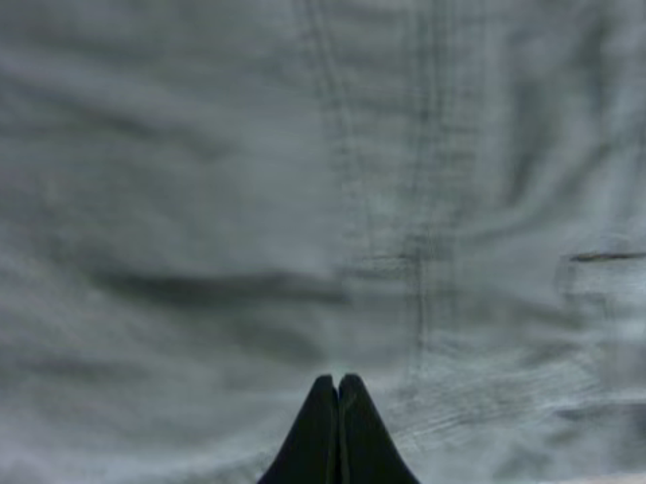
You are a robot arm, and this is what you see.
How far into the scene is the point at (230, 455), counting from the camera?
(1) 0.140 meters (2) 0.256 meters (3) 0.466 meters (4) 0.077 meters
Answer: (1) 0.140 meters
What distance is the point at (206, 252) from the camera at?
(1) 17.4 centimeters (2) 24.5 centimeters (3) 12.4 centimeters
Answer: (3) 12.4 centimeters
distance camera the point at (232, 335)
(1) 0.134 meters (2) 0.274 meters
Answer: (1) 0.134 meters
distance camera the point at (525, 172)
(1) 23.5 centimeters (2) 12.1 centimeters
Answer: (2) 12.1 centimeters
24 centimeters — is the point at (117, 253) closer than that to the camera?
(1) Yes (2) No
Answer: (1) Yes
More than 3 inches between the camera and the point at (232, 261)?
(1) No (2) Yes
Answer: (2) Yes
